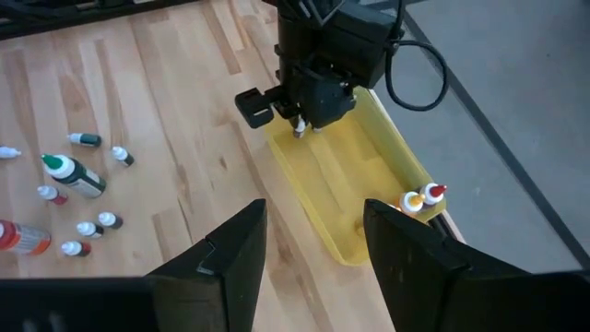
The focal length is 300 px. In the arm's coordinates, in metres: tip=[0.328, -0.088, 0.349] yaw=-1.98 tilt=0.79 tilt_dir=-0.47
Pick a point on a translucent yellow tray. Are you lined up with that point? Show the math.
Translucent yellow tray: pixel (351, 164)
Spot straight below the gripper: (285, 278)
Error right in the image ~ 0.112 m
Error up in the image ~ 0.186 m
Image right, in the arm's axes = (cos(yaw), sin(yaw)) = (cos(-1.98), sin(-1.98)) = (-0.398, -0.917)
Image up, in the arm's axes = (-sin(yaw), cos(yaw)) = (0.917, -0.398)
Move = error right * image right + error up * image up = 0.112 * (-0.398, -0.917) + 0.186 * (0.917, -0.398) = (0.126, -0.177) m
Goal = tip + move = (0.328, -0.088) + (0.126, -0.177) = (0.454, -0.265) m
Distance to move = sqrt(0.126**2 + (-0.177)**2) = 0.217 m
Lined up (within 0.02 m)? 0.217 >= 0.02, so no
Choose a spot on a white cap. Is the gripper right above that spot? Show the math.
White cap: pixel (72, 245)
Spot straight below the gripper: (285, 278)
Error right in the image ~ -0.281 m
Error up in the image ~ 0.034 m
Image right, in the arm's axes = (cos(yaw), sin(yaw)) = (cos(-1.98), sin(-1.98)) = (-0.398, -0.917)
Image up, in the arm's axes = (-sin(yaw), cos(yaw)) = (0.917, -0.398)
Move = error right * image right + error up * image up = -0.281 * (-0.398, -0.917) + 0.034 * (0.917, -0.398) = (0.143, 0.244) m
Goal = tip + move = (0.328, -0.088) + (0.143, 0.244) = (0.471, 0.156) m
Distance to move = sqrt(0.143**2 + 0.244**2) = 0.283 m
Lined up (within 0.02 m)? 0.283 >= 0.02, so no
